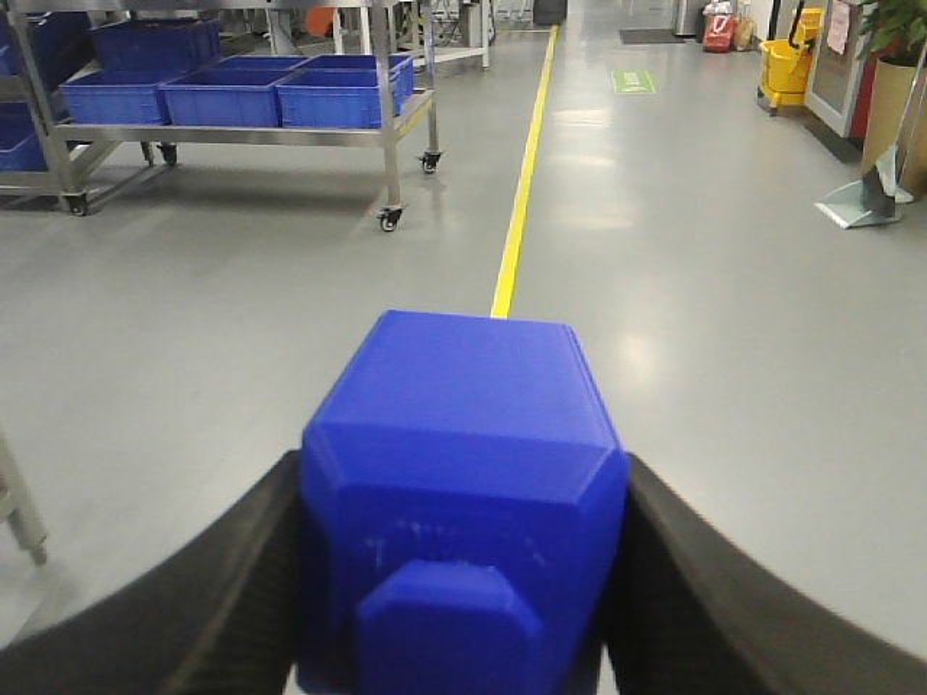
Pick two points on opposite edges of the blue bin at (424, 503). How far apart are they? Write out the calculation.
True size ≈ 4.3 cm
Endpoints: (302, 502), (621, 506)
Size in pixels = √((621 − 302)² + (506 − 502)²) = 319 px
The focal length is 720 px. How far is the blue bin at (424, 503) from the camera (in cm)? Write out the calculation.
Distance from the camera = focal length × true size / size in pixels = 720 × 4.3 / 319 = 9.7 cm
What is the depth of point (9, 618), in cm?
131.5
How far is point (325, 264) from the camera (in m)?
2.589
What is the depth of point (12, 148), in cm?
298.9
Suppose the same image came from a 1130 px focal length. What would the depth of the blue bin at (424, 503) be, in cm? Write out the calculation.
Distance from the camera = focal length × true size / size in pixels = 1130 × 4.3 / 319 = 15.2 cm
